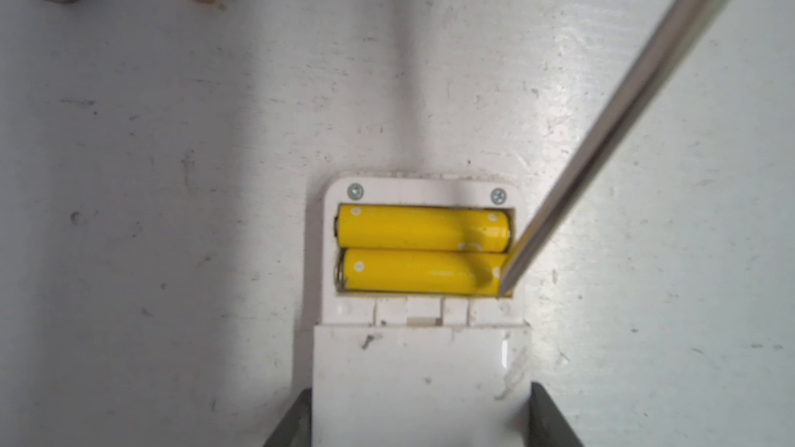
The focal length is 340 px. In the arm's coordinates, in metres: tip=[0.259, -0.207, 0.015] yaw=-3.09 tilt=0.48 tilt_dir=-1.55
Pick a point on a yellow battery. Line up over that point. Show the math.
Yellow battery: at (409, 228)
Going straight down, the gripper lands at: (405, 409)
Gap right in the picture ≈ 0.001 m
Gap up in the picture ≈ 0.047 m
Picture right, in the arm's axes = (cos(yaw), sin(yaw)) = (cos(-3.09), sin(-3.09)) = (-0.999, -0.052)
Picture up, in the arm's axes = (-sin(yaw), cos(yaw)) = (0.052, -0.999)
Move = gap right × picture right + gap up × picture up = 0.001 × (-0.999, -0.052) + 0.047 × (0.052, -0.999) = (0.001, -0.047) m
Goal = tip + move = (0.259, -0.207) + (0.001, -0.047) = (0.260, -0.254) m
Length of the move = √(0.001² + (-0.047)²) = 0.047 m
Lined up before moving (within 0.02 m)? 0.047 ≥ 0.02, so no
